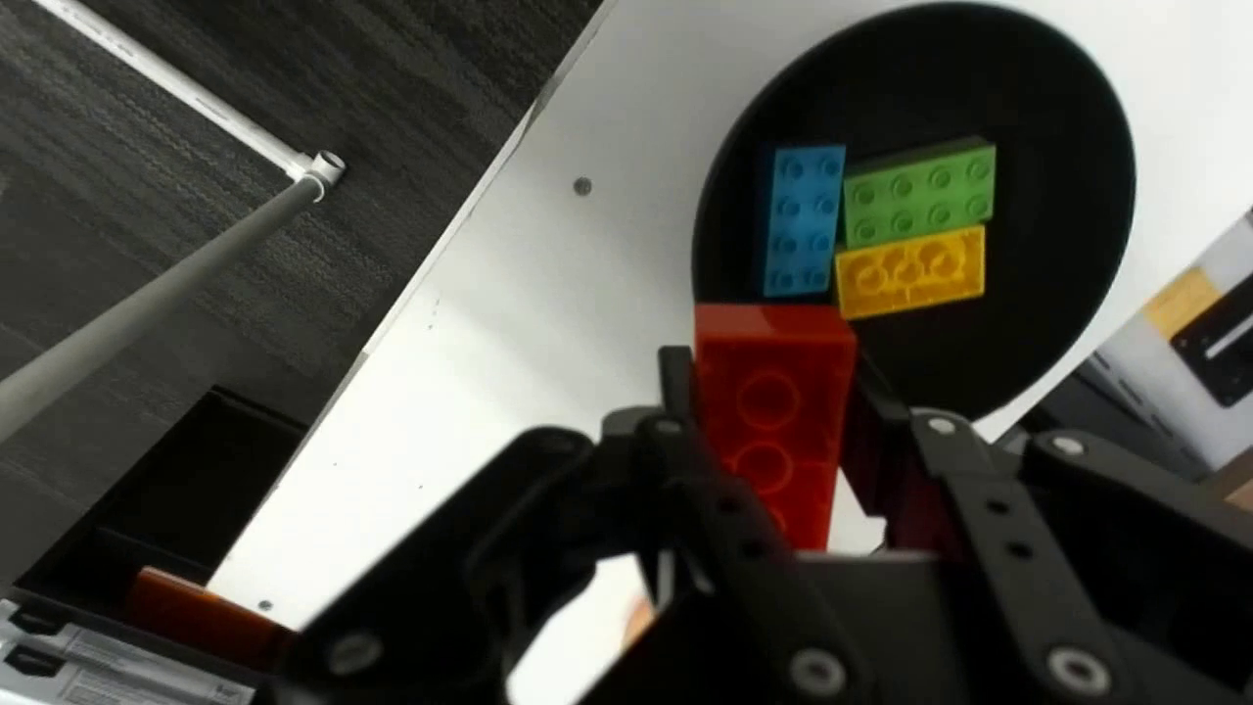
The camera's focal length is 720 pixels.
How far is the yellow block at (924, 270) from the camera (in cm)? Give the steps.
Actual size: about 6.3 cm
Edges: (837, 287), (984, 259)
Apparent size = sqrt((984 - 837)^2 + (287 - 259)^2) = 150 px
Distance from the camera = focal length * actual size / apparent size = 720 * 6.3 / 150 = 30.2 cm
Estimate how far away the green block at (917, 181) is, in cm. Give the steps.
Actual size: about 3.4 cm
Edges: (911, 152), (928, 233)
Apparent size = sqrt((928 - 911)^2 + (233 - 152)^2) = 83 px
Distance from the camera = focal length * actual size / apparent size = 720 * 3.4 / 83 = 29.5 cm
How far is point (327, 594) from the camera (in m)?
0.413
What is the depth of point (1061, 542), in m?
0.116
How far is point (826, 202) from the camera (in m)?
0.275
